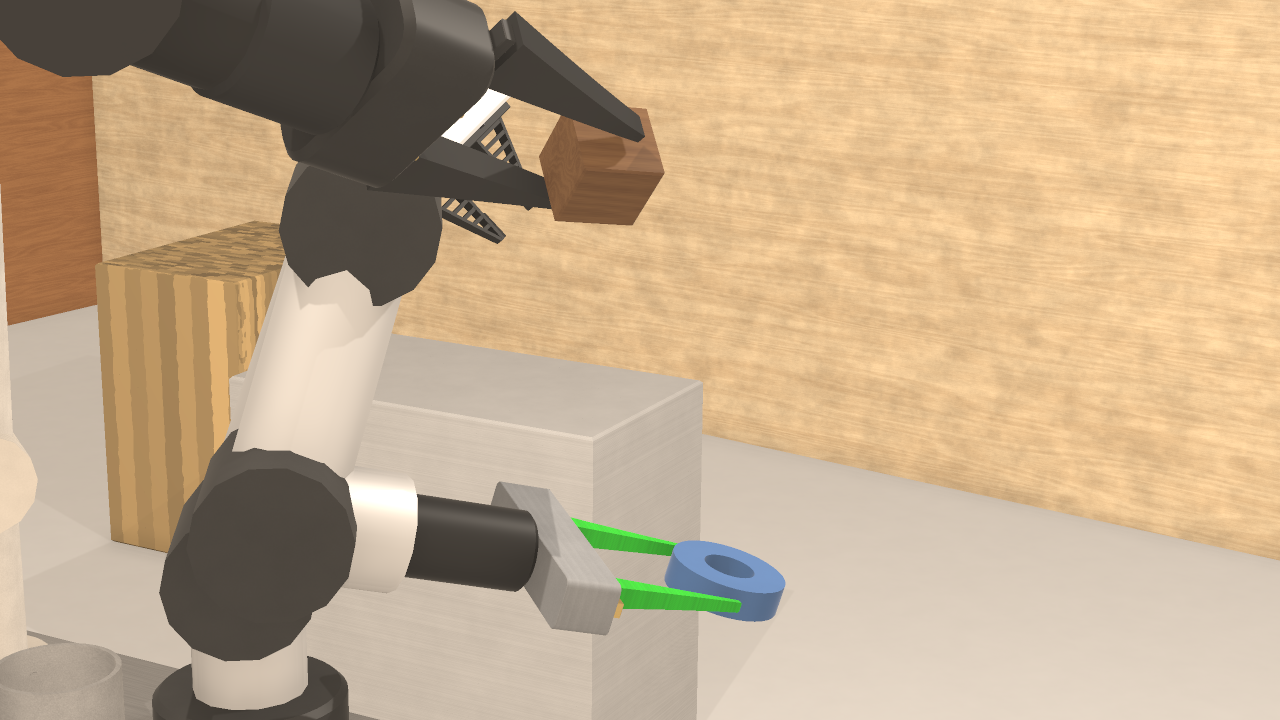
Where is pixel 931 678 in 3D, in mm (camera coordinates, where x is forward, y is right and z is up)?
(3360, 468, -511)

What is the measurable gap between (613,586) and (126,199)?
183.62 inches

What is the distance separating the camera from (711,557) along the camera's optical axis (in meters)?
1.285

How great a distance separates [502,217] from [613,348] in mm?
414

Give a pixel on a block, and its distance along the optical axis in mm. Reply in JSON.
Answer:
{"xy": [599, 172], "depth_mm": 1005}

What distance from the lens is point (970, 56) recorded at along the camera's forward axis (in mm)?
4054

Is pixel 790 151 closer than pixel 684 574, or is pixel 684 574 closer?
pixel 684 574

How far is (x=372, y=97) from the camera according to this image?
0.911 metres

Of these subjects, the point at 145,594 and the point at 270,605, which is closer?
the point at 270,605

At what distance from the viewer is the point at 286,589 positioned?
3.682ft

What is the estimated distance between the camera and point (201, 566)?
1.114 metres

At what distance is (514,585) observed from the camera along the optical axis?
3.953 ft

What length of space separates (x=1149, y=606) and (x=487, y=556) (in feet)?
8.813

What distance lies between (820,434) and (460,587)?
5.534 ft

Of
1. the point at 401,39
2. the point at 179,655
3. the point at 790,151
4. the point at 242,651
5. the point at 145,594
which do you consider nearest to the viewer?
the point at 401,39

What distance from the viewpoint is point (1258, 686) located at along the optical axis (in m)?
3.343

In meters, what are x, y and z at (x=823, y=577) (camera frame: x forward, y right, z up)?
(3.787, 0.332, -0.393)

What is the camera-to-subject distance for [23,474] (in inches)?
49.18
